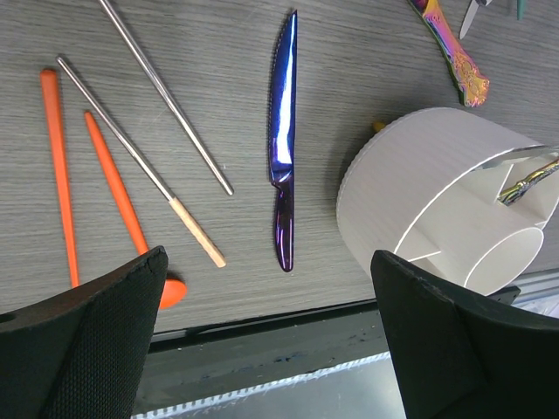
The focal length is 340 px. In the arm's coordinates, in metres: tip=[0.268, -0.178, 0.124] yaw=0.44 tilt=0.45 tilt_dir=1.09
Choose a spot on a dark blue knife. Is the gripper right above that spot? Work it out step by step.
Dark blue knife: pixel (284, 69)
Where the gripper would land: (214, 150)
Offset right in the image ~ 0.048 m
Offset up in the image ~ 0.050 m
Image right, in the arm's axes = (cos(yaw), sin(yaw)) = (cos(0.44), sin(0.44)) = (0.905, 0.426)
Image up, in the arm's axes = (-sin(yaw), cos(yaw)) = (-0.426, 0.905)
Move = offset right * image right + offset up * image up = 0.048 * (0.905, 0.426) + 0.050 * (-0.426, 0.905) = (0.022, 0.066) m
Target = tip + move = (0.268, -0.178) + (0.022, 0.066) = (0.290, -0.112) m
Length of the move = sqrt(0.022**2 + 0.066**2) = 0.070 m
Lined up (within 0.02 m)? 0.070 >= 0.02, so no
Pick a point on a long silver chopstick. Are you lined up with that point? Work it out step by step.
Long silver chopstick: pixel (212, 250)
Where the gripper would land: (214, 150)
Offset right in the image ~ -0.011 m
Offset up in the image ~ -0.085 m
Image right, in the arm's axes = (cos(yaw), sin(yaw)) = (cos(0.44), sin(0.44)) = (0.905, 0.426)
Image up, in the arm's axes = (-sin(yaw), cos(yaw)) = (-0.426, 0.905)
Move = offset right * image right + offset up * image up = -0.011 * (0.905, 0.426) + (-0.085) * (-0.426, 0.905) = (0.026, -0.082) m
Target = tip + move = (0.268, -0.178) + (0.026, -0.082) = (0.294, -0.260) m
Length of the move = sqrt(0.026**2 + (-0.082)**2) = 0.086 m
Lined up (within 0.02 m)? 0.086 >= 0.02, so no
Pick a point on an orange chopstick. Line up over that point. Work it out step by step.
Orange chopstick: pixel (49, 80)
Where the gripper would land: (214, 150)
Offset right in the image ~ -0.081 m
Offset up in the image ~ 0.055 m
Image right, in the arm's axes = (cos(yaw), sin(yaw)) = (cos(0.44), sin(0.44)) = (0.905, 0.426)
Image up, in the arm's axes = (-sin(yaw), cos(yaw)) = (-0.426, 0.905)
Move = offset right * image right + offset up * image up = -0.081 * (0.905, 0.426) + 0.055 * (-0.426, 0.905) = (-0.097, 0.015) m
Target = tip + move = (0.268, -0.178) + (-0.097, 0.015) = (0.171, -0.163) m
Length of the move = sqrt((-0.097)**2 + 0.015**2) = 0.098 m
Already lined up (within 0.02 m)? 0.098 >= 0.02, so no
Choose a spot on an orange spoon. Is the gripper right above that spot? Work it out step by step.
Orange spoon: pixel (175, 288)
Where the gripper would land: (214, 150)
Offset right in the image ~ -0.045 m
Offset up in the image ~ -0.114 m
Image right, in the arm's axes = (cos(yaw), sin(yaw)) = (cos(0.44), sin(0.44)) = (0.905, 0.426)
Image up, in the arm's axes = (-sin(yaw), cos(yaw)) = (-0.426, 0.905)
Move = offset right * image right + offset up * image up = -0.045 * (0.905, 0.426) + (-0.114) * (-0.426, 0.905) = (0.008, -0.122) m
Target = tip + move = (0.268, -0.178) + (0.008, -0.122) = (0.276, -0.300) m
Length of the move = sqrt(0.008**2 + (-0.122)**2) = 0.122 m
Lined up (within 0.02 m)? 0.122 >= 0.02, so no
